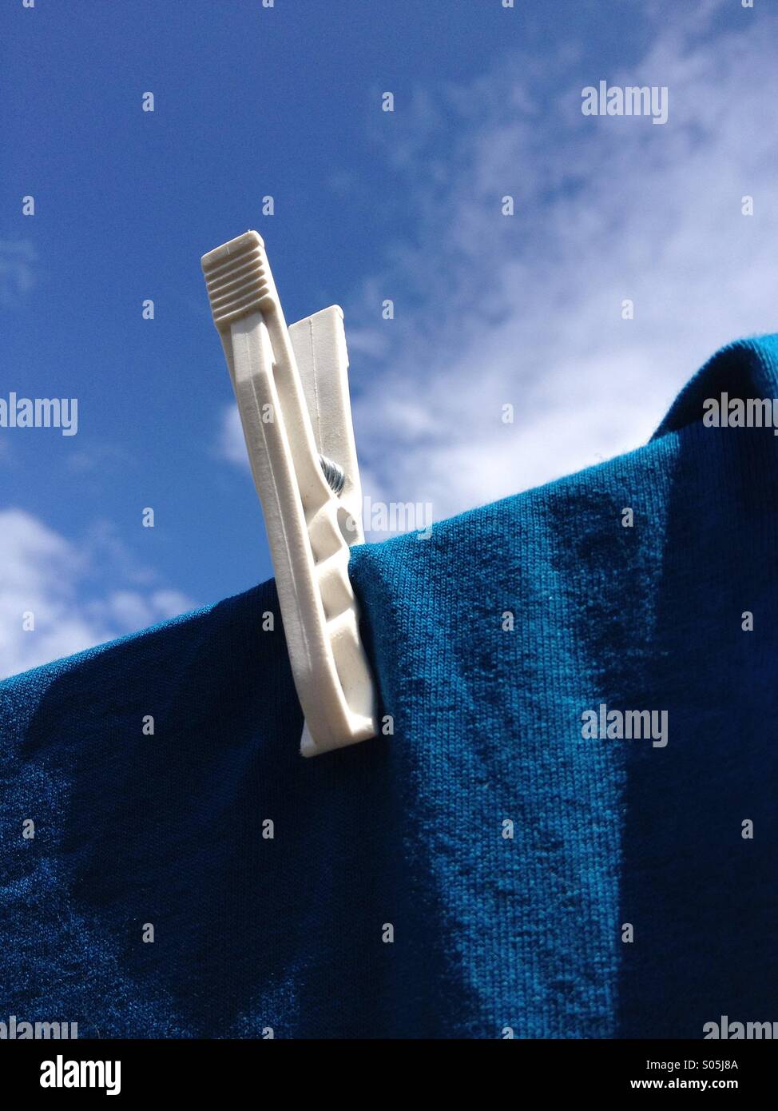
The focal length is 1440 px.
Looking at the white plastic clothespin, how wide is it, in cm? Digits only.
1.4

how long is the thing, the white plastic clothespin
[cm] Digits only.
7.2

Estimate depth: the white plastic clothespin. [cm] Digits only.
20.7

